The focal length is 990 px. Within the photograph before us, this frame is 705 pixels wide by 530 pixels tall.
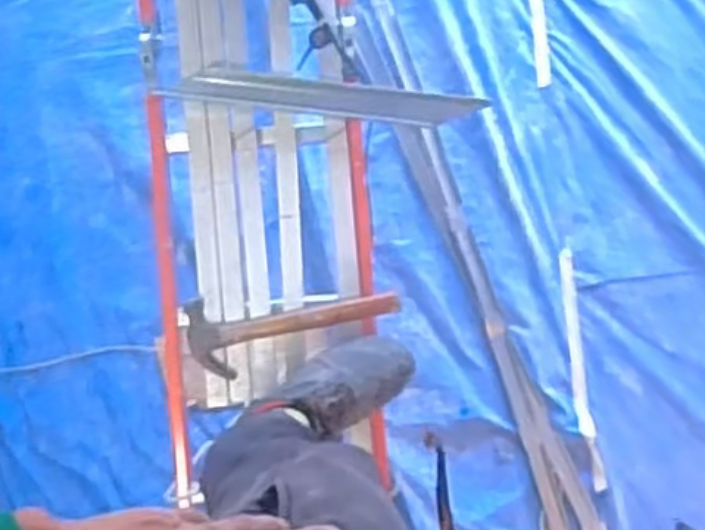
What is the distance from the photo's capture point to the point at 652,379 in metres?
2.675

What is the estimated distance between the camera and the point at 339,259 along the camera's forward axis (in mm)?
1519

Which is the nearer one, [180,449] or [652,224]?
[180,449]

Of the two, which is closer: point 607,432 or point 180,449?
point 180,449

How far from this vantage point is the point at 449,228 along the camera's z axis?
260.3 centimetres

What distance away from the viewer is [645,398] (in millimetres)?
2674

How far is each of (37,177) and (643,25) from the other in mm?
1666

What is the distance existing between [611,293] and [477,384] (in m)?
0.442

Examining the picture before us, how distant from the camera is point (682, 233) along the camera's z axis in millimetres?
2691

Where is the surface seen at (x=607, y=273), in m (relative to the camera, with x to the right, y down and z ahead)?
(0.681, 0.022, 2.683)

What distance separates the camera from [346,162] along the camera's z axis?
5.013ft

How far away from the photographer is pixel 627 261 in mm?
2692

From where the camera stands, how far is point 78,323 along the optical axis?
2588mm

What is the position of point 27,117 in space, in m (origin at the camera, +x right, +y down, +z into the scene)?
(-0.836, -0.380, 2.521)

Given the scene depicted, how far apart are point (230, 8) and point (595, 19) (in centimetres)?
149.5

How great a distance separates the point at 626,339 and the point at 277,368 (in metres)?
1.447

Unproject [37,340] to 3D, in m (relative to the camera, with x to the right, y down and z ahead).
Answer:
(-0.829, 0.200, 2.573)

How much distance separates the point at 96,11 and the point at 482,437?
1533 millimetres

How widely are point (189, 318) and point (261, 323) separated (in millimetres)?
114

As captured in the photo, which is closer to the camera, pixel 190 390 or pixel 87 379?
pixel 190 390

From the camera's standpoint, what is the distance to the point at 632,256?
106.02 inches
